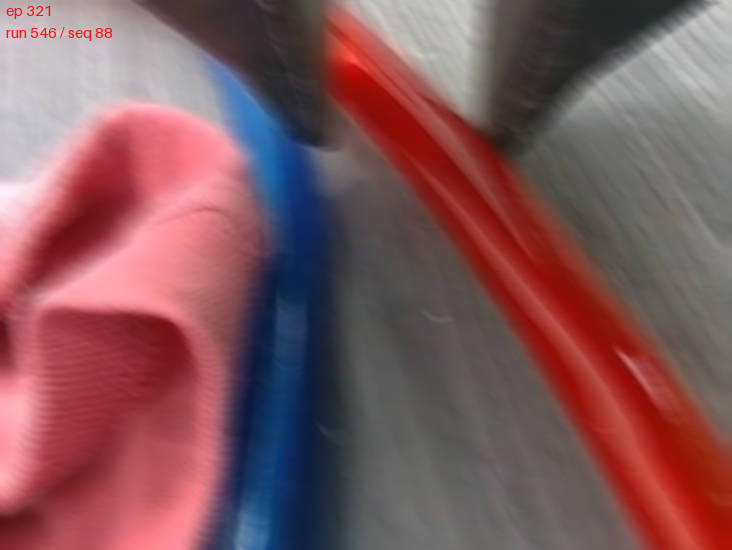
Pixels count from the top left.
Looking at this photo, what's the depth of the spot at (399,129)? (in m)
0.143
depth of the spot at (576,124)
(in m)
0.143
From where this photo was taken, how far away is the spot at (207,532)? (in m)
0.111
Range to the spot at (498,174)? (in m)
0.132
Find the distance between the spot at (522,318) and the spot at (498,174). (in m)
0.024
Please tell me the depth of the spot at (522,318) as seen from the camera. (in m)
0.119
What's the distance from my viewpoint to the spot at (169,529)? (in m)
0.121
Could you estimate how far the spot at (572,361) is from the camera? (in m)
0.110
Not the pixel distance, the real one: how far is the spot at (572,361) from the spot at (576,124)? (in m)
0.048
